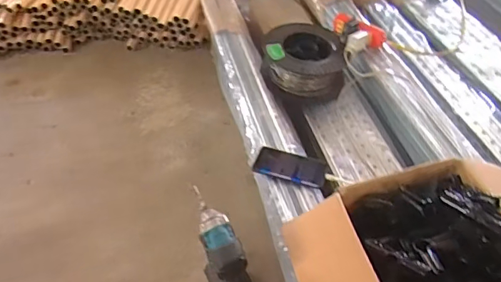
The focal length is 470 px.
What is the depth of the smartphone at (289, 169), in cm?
106.1
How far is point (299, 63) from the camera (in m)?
1.274
